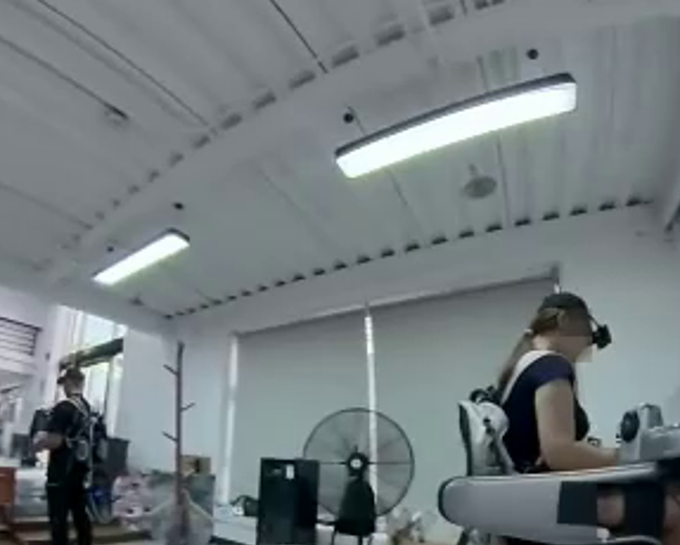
[INFO] the surface at (8, 231) z-depth: 2.45 metres
[INFO] the surface at (373, 335) z-depth: 3.61 metres
[INFO] the surface at (285, 340) z-depth: 4.02 metres
[INFO] the surface at (3, 91) z-depth: 1.45 metres
